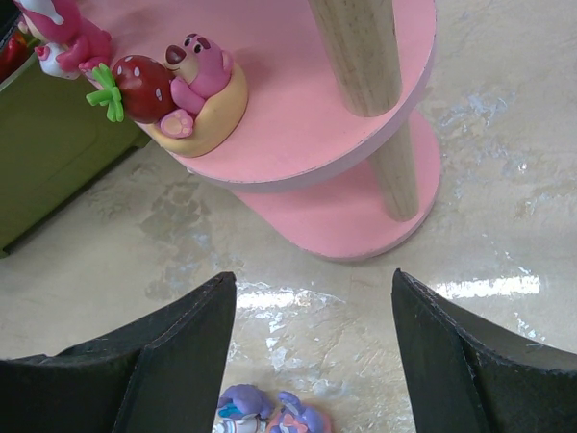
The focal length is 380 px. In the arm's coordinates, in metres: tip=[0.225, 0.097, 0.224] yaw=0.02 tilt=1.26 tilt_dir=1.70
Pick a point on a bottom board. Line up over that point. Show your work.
Bottom board: at (337, 218)
Spot straight below the gripper: (388, 335)
Error right in the image ~ -0.037 m
Error up in the image ~ 0.104 m
Image right, in the arm's axes = (cos(yaw), sin(yaw)) = (cos(0.02), sin(0.02)) = (1.000, 0.020)
Image up, in the arm's axes = (-sin(yaw), cos(yaw)) = (-0.020, 1.000)
Move = error right * image right + error up * image up = -0.037 * (1.000, 0.020) + 0.104 * (-0.020, 1.000) = (-0.039, 0.103) m
Goal = tip + move = (0.225, 0.097) + (-0.039, 0.103) = (0.186, 0.200) m
Length of the move = sqrt((-0.039)**2 + 0.103**2) = 0.110 m
Lined up before moving (within 0.02 m)? 0.110 >= 0.02, so no
